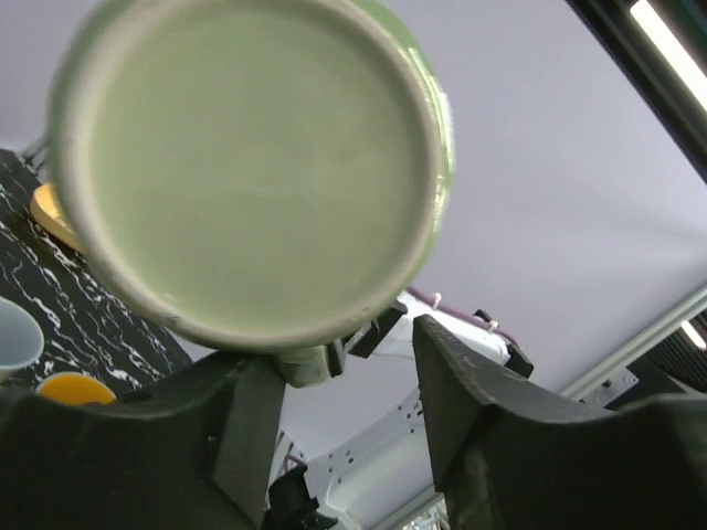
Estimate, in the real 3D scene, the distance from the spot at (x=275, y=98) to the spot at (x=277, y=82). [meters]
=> 0.003 meters
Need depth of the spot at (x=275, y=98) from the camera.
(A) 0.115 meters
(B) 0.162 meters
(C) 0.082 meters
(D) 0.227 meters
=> (C) 0.082 meters
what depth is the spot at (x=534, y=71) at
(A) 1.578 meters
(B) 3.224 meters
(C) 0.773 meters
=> (C) 0.773 meters
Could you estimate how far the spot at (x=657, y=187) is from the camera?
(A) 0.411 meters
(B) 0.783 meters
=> (B) 0.783 meters
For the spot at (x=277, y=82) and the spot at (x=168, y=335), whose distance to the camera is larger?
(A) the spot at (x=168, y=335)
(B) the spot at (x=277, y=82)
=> (A) the spot at (x=168, y=335)
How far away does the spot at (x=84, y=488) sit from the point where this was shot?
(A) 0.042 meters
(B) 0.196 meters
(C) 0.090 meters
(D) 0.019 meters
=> (A) 0.042 meters
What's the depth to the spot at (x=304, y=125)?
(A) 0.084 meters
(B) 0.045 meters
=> (A) 0.084 meters
